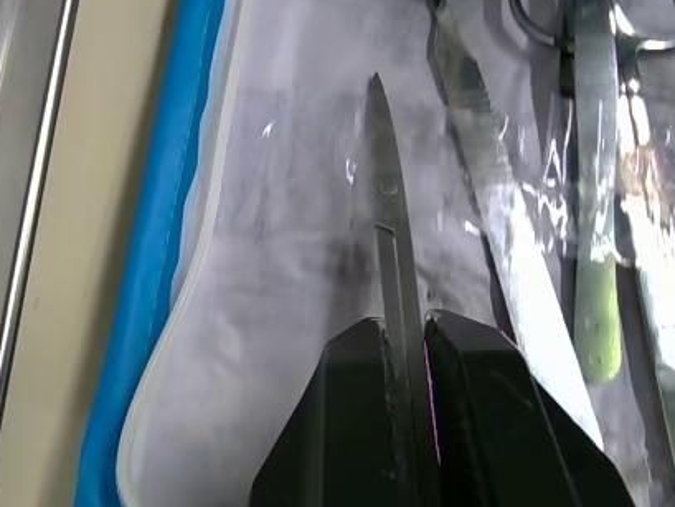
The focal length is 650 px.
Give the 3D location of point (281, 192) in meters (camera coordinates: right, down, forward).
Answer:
(-0.012, -0.013, 0.143)

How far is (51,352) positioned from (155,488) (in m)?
0.038

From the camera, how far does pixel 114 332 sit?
0.425 feet

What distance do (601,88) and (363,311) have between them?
7.4 cm

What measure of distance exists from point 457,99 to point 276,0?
0.050 metres

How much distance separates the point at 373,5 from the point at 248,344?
0.276 feet

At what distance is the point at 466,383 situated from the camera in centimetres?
7.4

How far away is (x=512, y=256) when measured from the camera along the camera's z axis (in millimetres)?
134

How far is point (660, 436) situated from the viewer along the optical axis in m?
0.125

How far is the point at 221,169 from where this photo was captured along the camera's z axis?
0.465 feet

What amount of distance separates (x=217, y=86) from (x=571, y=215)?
83mm

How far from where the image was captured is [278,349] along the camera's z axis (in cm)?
13.3

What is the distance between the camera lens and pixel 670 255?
0.135 m

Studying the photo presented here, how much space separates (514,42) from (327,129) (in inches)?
1.88

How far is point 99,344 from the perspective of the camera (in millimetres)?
138

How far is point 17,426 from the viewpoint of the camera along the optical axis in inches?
5.28

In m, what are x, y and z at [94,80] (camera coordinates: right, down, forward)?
(-0.058, -0.041, 0.156)

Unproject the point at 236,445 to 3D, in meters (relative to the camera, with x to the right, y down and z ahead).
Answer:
(-0.020, 0.038, 0.127)
